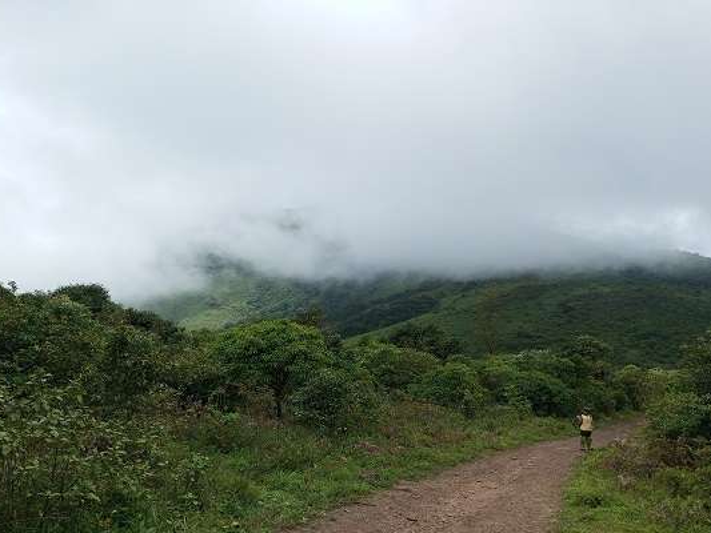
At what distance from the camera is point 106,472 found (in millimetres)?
8253

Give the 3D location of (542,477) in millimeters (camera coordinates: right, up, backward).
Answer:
(5588, -6321, -16006)

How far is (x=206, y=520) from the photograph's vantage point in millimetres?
9041

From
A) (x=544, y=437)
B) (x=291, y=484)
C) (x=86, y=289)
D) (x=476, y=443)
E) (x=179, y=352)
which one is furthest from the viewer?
(x=86, y=289)

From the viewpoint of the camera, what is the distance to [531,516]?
37.6ft

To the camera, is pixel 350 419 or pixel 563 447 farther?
pixel 563 447

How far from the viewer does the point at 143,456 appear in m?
10.3

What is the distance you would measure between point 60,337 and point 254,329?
25.4 ft

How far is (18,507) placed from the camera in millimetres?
6890

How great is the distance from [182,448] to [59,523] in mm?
5459

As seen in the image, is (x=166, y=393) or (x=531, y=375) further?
(x=531, y=375)

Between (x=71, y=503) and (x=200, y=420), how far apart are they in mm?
8196

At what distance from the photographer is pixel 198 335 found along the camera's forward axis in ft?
125

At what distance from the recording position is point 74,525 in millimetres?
7339

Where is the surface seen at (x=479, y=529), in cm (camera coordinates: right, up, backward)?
(242, -513, -1044)

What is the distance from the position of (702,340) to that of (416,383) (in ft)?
51.6

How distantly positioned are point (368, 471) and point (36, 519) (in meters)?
9.04

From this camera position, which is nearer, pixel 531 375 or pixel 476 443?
pixel 476 443

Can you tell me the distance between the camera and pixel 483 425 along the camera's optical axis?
25.1m

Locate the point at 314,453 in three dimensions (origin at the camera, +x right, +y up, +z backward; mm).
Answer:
(-1105, -5033, -14492)

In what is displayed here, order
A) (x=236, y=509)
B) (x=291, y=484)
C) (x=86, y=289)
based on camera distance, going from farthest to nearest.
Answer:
(x=86, y=289)
(x=291, y=484)
(x=236, y=509)

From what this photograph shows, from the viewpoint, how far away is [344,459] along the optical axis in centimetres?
1495

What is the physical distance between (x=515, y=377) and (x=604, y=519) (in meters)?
25.3
